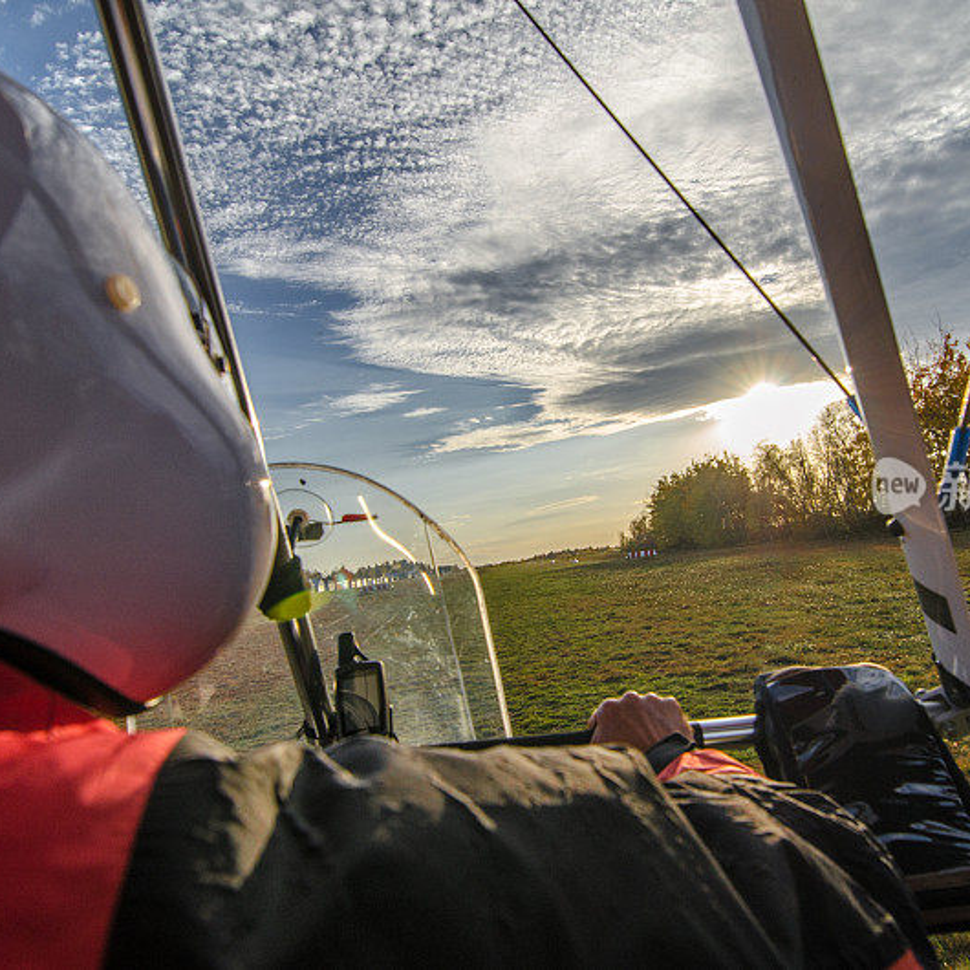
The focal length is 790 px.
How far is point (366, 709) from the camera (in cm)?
91.8
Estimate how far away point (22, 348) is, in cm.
42.5
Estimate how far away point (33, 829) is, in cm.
31.7
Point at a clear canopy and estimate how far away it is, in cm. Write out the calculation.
Position in the image: (366, 603)
Endpoints: (140, 720), (476, 577)
Size in the image = √((476 − 140)² + (720 − 577)²) = 365 px
Actual size ≈ 49.6 cm
Depth = focal length × actual size ÷ size in the image = 790 × 49.6 ÷ 365 = 107.4 cm
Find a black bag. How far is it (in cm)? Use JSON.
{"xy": [890, 784], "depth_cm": 67.6}
